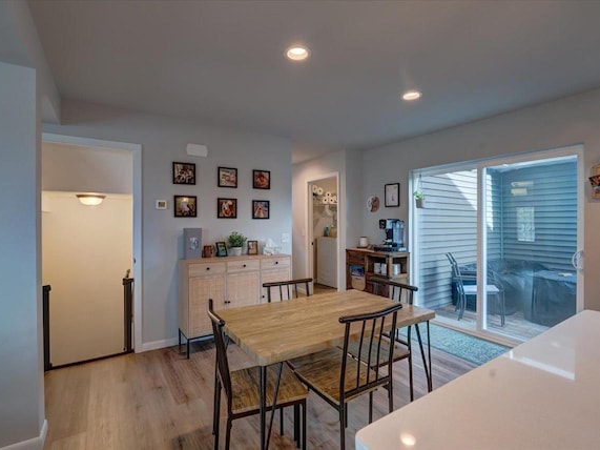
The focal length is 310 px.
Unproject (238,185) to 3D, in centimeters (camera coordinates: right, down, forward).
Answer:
(-79, -50, 393)

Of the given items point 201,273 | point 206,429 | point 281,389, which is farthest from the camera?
point 201,273

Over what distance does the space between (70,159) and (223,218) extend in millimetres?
1879

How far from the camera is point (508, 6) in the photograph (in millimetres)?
1705

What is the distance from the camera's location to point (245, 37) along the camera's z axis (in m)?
1.97

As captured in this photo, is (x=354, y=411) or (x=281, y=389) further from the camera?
(x=354, y=411)

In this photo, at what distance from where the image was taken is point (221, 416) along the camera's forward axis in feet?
7.22

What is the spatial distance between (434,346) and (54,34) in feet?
13.8

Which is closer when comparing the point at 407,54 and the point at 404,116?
the point at 407,54

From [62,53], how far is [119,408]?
258cm

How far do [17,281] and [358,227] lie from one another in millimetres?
4257

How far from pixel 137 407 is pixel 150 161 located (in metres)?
2.35

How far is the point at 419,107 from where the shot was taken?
3.19 meters

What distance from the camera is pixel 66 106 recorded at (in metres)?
2.93

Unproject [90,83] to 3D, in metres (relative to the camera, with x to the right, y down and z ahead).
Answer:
(-1.78, -1.20, 2.61)

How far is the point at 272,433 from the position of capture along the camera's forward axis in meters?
2.03

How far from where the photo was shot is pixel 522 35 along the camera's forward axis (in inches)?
76.9

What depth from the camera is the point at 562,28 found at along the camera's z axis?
190 centimetres

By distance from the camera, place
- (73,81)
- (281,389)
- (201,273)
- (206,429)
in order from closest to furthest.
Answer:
(281,389) < (206,429) < (73,81) < (201,273)

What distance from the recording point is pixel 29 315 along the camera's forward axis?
1.85 m

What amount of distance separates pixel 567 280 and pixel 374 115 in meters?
2.56

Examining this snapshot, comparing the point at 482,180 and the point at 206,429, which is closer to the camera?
the point at 206,429

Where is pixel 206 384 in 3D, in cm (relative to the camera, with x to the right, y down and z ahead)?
(-80, 135, 262)
